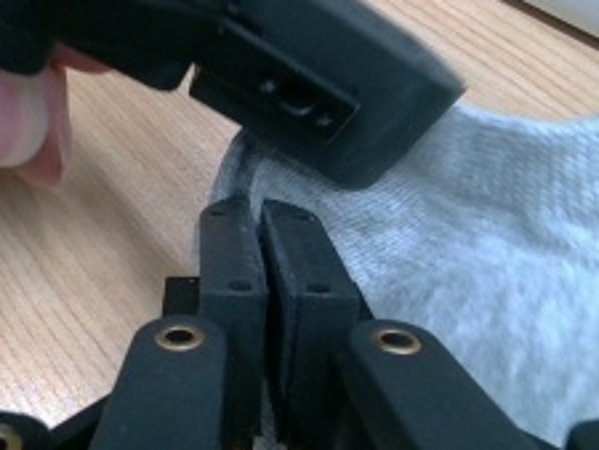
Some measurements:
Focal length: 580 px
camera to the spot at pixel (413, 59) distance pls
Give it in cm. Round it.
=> about 9 cm
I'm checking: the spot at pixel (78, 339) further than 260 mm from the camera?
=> no
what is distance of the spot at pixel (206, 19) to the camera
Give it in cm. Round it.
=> about 8 cm
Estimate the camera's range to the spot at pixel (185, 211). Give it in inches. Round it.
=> about 5 in
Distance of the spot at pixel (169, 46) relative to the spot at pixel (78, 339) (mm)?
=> about 66 mm
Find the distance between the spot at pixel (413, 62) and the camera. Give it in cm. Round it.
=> about 9 cm
